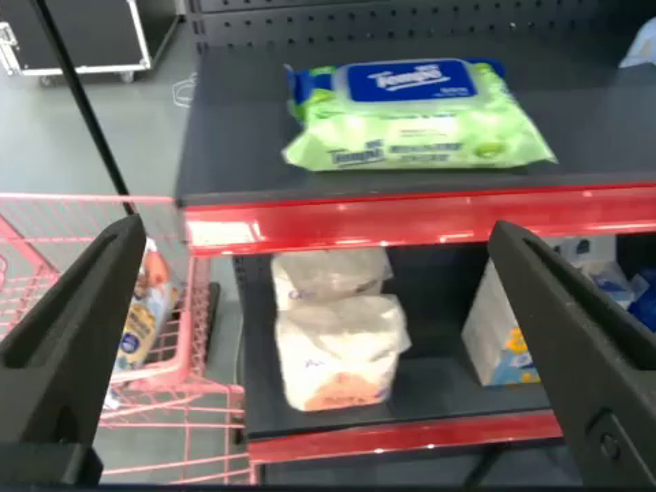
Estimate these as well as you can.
### i need the depth for the point at (x=418, y=260)
82.7 cm.

### Can you tell me whether the point at (x=291, y=371) or the point at (x=528, y=399) is closer to the camera?
The point at (x=291, y=371).

### What depth would a depth sensor at the camera report for the point at (x=431, y=37)?
56.1 cm.

### how far away is the point at (x=455, y=315) from the point at (x=431, y=37)
43.3 cm.

### Distance between the point at (x=291, y=371) and the point at (x=418, y=260) please
34.9 cm.

### Give me the range from the camera to the point at (x=254, y=192).
34.2 cm.

### From the point at (x=254, y=192), how far is the point at (x=309, y=233)?
5.2 cm.

### Could you estimate how far the point at (x=309, y=233) is from the camera?
34.1 cm.

